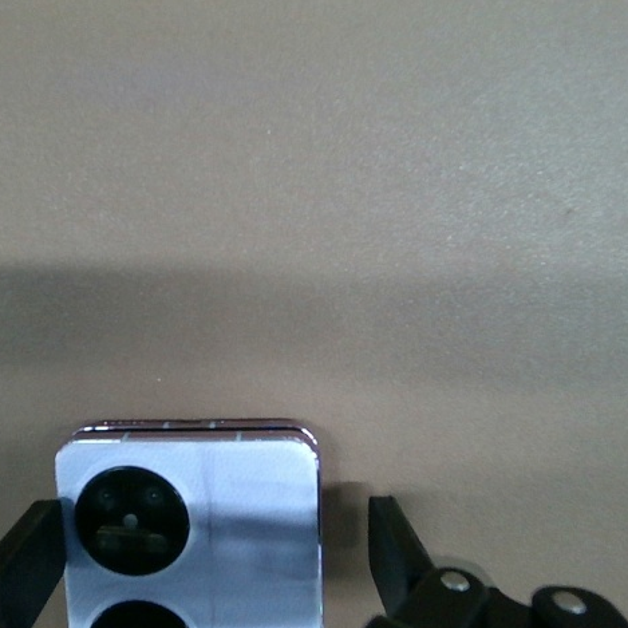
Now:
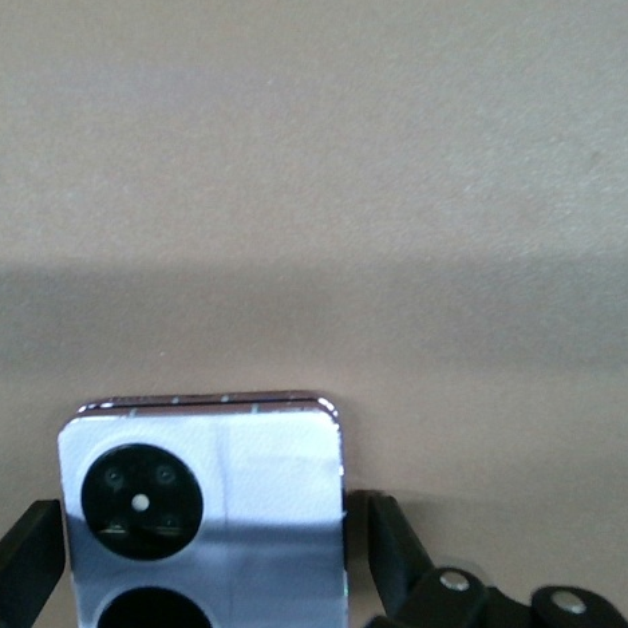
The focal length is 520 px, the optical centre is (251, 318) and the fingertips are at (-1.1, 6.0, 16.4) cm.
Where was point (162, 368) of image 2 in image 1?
[154, 386]
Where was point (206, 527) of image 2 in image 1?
[191, 546]
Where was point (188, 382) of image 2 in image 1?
[179, 401]
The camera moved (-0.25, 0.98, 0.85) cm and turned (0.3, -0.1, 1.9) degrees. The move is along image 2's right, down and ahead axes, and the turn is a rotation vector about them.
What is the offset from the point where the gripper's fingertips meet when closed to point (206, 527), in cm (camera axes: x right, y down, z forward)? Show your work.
Same point in image 1: (191, 546)
Lens distortion: small
Without the rotation = (191, 546) rotated by (-0.3, 0.1, -1.9) degrees = (199, 551)
Parallax in y = 551 - 527 = 24 px
Pixels from centre = 551 - 318 = 233 px
Depth = (focal length × move down - pixels from centre × move ahead) / parallax = (520 × 0.98 - 233 × 0.85) / 24 = (509.6 - 198.05) / 24 = 311.55 / 24 = 13.0 cm
Right of the camera = (x - centre x) × depth / focal length = (206 - 251) × 13.0 / 520 = -1.1 cm
Down from the camera = (y - centre y) × depth / focal length = (527 - 318) × 13.0 / 520 = 5.2 cm
From the fingertips = (right, down, depth) - fingertips = (-1.1, 5.2, 13.0) - (-1.1, 6.0, 16.4) = (0.0, -0.8, -3.4) cm
Would closing now pinch that exact spot? maybe
